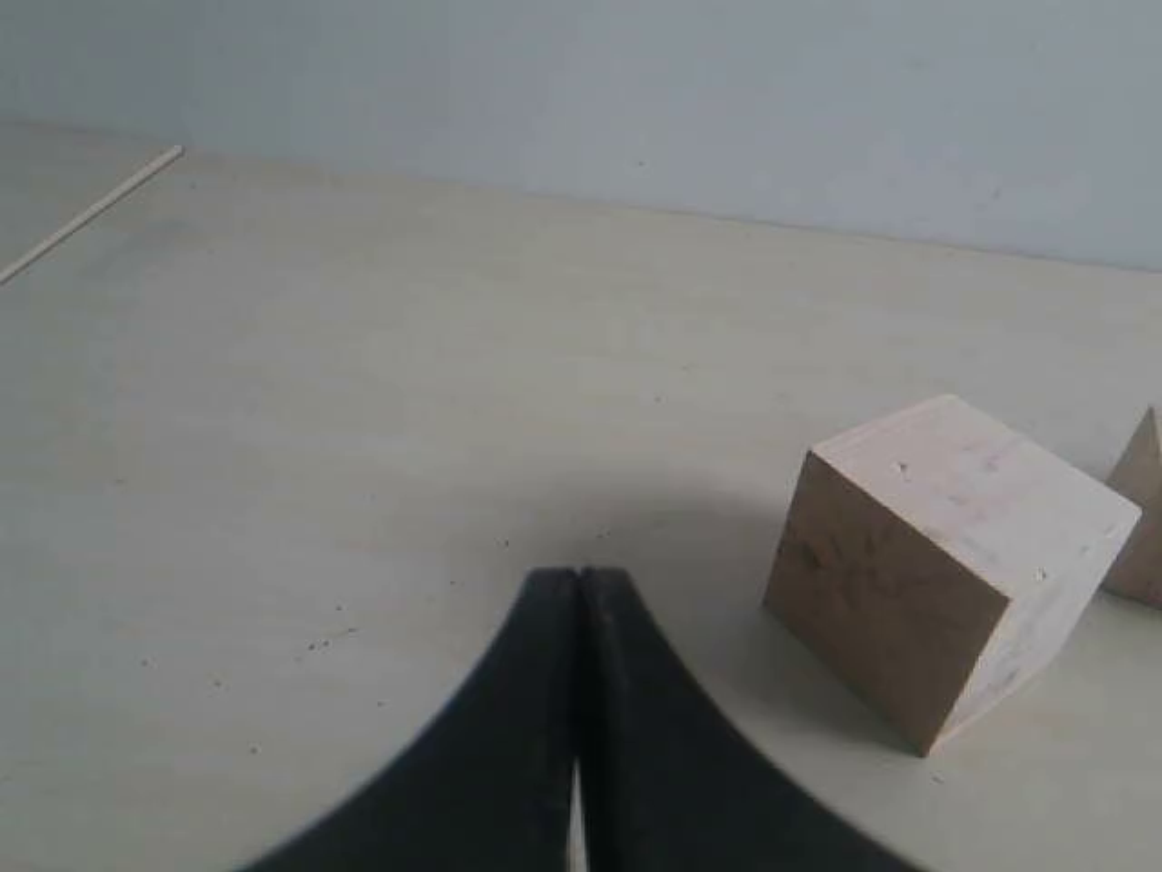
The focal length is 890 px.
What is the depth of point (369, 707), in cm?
30.4
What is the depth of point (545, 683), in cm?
8.6
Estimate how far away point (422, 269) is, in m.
0.565
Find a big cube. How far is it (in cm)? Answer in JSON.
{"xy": [945, 564], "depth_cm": 26.3}
